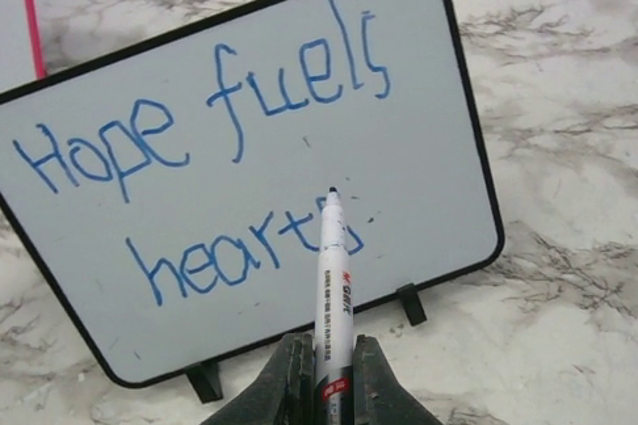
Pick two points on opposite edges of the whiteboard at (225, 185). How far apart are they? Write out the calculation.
Actual size ≈ 29.5 cm
Edges: (33, 255), (472, 96)
Size in pixels = √((472 − 33)² + (255 − 96)²) = 467 px
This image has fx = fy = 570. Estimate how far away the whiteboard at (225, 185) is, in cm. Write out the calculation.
Depth = focal length × actual size / size in pixels = 570 × 29.5 / 467 = 36.0 cm
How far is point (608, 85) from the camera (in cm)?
50.7
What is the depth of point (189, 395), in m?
0.425
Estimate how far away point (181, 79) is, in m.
0.329
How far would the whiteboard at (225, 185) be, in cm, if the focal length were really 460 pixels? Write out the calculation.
Depth = focal length × actual size / size in pixels = 460 × 29.5 / 467 = 29.1 cm
